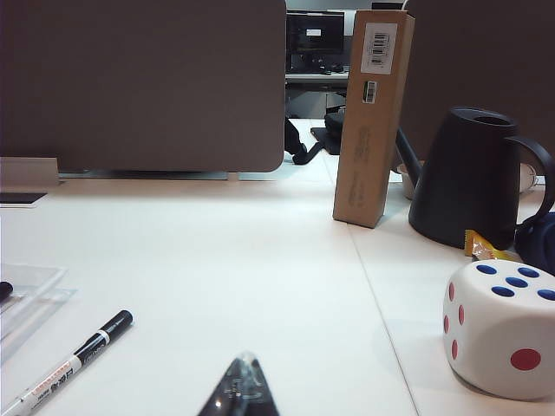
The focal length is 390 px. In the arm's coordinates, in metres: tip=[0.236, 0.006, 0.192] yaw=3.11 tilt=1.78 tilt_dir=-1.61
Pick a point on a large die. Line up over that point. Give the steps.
Large die: pixel (503, 325)
Spot straight below the gripper: below the image
Error right in the image ~ 0.167 m
Error up in the image ~ 0.166 m
Image right, in the arm's axes = (cos(yaw), sin(yaw)) = (cos(3.11), sin(3.11)) = (-1.000, 0.032)
Image up, in the arm's axes = (-sin(yaw), cos(yaw)) = (-0.032, -1.000)
Move = error right * image right + error up * image up = 0.167 * (-1.000, 0.032) + 0.166 * (-0.032, -1.000) = (-0.172, -0.161) m
New position = tip + move = (0.236, 0.006) + (-0.172, -0.161) = (0.064, -0.155) m
Distance to move = sqrt((-0.172)**2 + (-0.161)**2) = 0.236 m
Lined up to begin with (within 0.02 m)? 0.236 >= 0.02, so no
